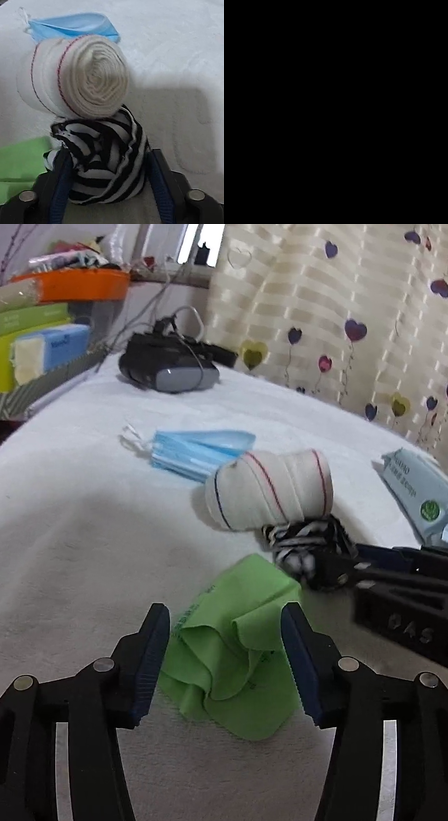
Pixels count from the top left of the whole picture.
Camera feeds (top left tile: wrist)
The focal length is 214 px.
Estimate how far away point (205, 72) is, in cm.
16.5
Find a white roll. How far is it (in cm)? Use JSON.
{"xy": [83, 80], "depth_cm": 9.9}
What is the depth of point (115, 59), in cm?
10.7
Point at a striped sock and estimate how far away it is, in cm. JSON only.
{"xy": [106, 160], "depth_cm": 10.3}
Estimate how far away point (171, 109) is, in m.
0.148
